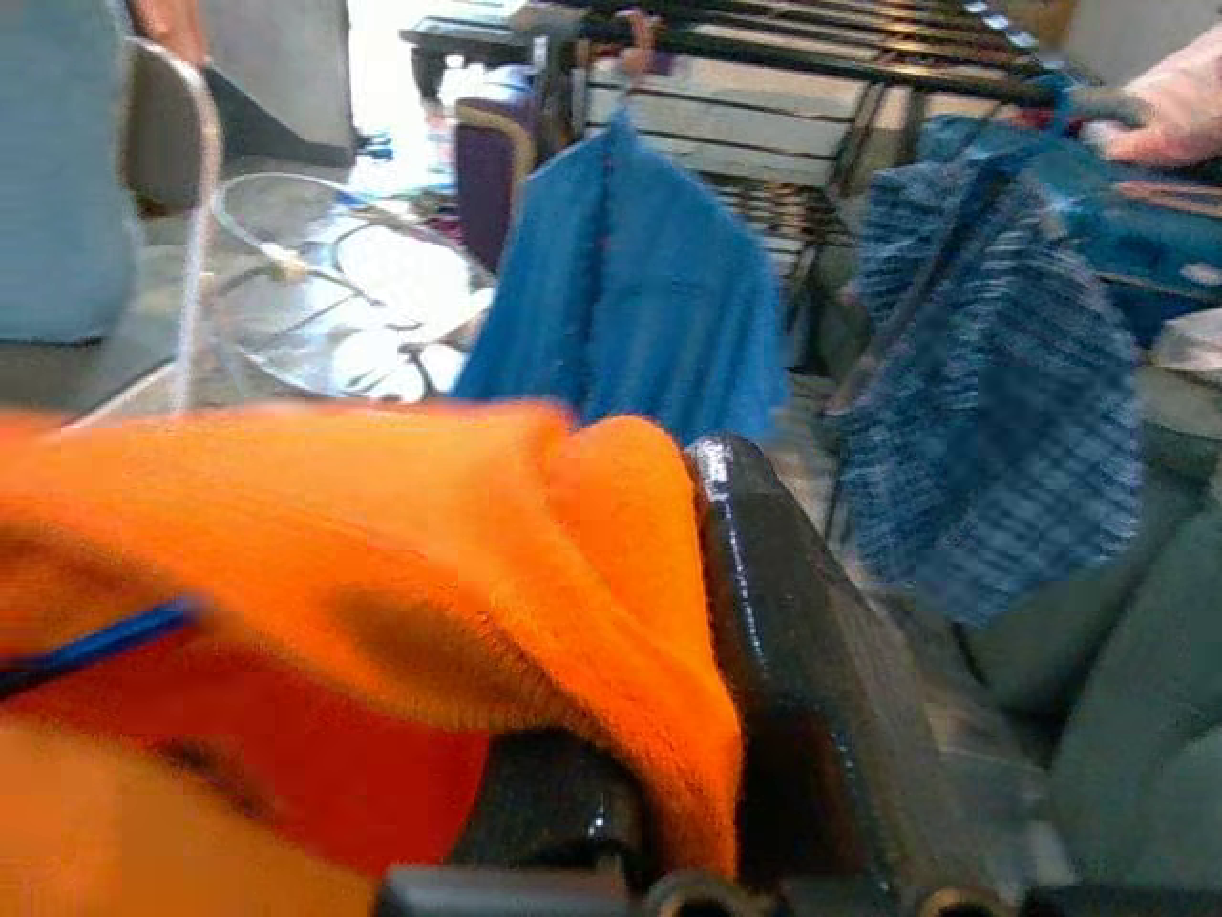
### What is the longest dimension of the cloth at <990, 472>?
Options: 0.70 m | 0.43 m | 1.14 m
0.43 m

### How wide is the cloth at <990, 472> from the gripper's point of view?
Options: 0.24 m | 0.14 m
0.24 m

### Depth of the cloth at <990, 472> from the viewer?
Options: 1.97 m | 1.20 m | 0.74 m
0.74 m

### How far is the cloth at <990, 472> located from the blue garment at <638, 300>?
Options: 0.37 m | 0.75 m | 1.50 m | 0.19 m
0.37 m

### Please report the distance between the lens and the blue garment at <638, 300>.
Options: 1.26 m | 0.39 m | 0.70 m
0.70 m

